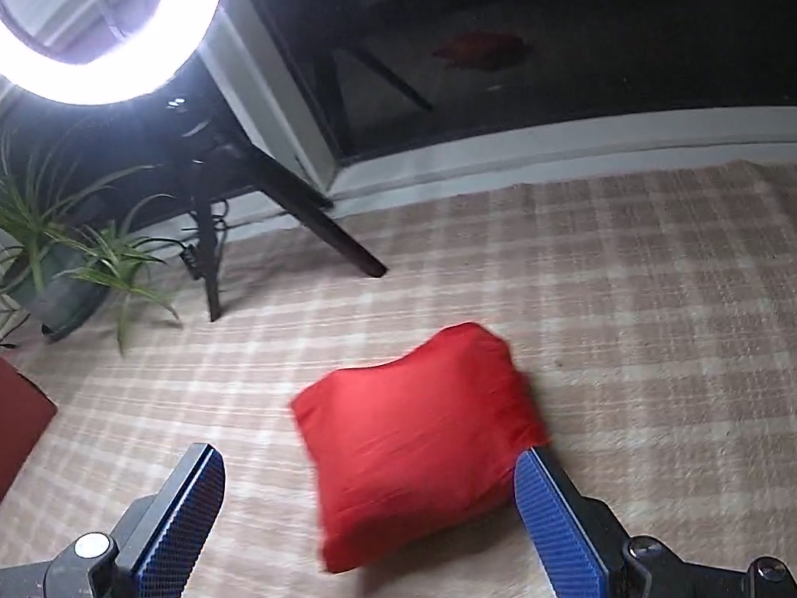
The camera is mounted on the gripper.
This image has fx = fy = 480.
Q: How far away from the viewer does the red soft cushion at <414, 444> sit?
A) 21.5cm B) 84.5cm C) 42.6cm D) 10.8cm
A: A
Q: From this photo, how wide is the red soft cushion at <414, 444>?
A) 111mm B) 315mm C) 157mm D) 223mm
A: A
